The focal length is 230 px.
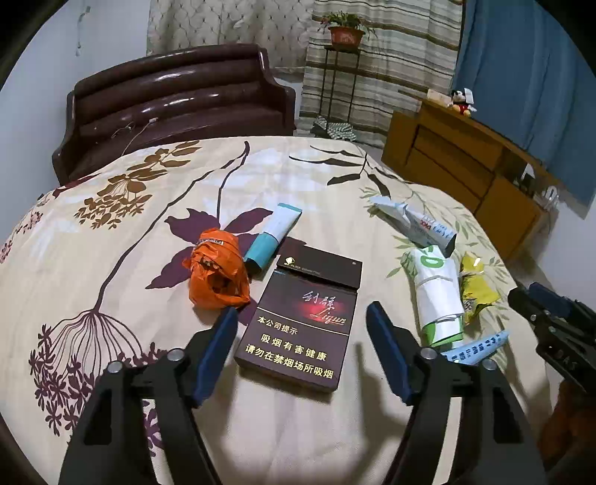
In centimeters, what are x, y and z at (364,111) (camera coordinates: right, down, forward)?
(58.2, -129.8, 178.9)

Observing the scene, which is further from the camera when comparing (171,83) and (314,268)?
(171,83)

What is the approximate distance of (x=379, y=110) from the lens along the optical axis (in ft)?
5.81

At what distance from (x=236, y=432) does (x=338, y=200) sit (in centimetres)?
22.9

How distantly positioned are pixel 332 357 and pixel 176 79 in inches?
85.74

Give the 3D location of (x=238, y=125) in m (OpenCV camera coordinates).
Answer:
(-0.447, -0.880, 1.397)

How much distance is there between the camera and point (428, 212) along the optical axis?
251mm

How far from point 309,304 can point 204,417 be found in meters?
0.09

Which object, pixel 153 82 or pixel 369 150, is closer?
pixel 153 82

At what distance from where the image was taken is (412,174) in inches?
59.11

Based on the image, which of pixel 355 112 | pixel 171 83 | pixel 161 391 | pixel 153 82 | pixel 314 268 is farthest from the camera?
pixel 355 112

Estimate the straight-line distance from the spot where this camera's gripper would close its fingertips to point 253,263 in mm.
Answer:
59

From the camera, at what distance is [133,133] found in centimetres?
114.0

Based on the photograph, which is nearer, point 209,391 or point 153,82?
point 209,391

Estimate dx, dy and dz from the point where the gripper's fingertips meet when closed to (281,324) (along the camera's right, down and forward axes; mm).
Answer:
(-10, 4, -13)

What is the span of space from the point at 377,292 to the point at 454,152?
142.0 centimetres

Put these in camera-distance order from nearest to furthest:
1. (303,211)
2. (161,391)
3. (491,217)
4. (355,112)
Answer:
1. (161,391)
2. (303,211)
3. (491,217)
4. (355,112)

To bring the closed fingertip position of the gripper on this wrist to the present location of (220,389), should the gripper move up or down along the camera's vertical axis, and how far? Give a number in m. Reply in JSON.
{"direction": "down", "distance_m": 0.043}

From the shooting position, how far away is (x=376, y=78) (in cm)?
156.4

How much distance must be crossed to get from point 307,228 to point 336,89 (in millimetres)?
2056

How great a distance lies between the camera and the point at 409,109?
163.0 centimetres

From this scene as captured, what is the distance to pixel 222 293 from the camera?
0.426 feet

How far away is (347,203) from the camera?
0.790 ft

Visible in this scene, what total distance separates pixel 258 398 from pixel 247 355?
2.9 cm

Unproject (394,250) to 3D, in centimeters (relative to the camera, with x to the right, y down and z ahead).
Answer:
(8.5, 0.0, 19.8)

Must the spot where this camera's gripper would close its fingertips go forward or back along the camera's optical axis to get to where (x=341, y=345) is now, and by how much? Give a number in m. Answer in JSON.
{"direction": "back", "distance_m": 0.018}

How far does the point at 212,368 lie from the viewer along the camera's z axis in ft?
0.24
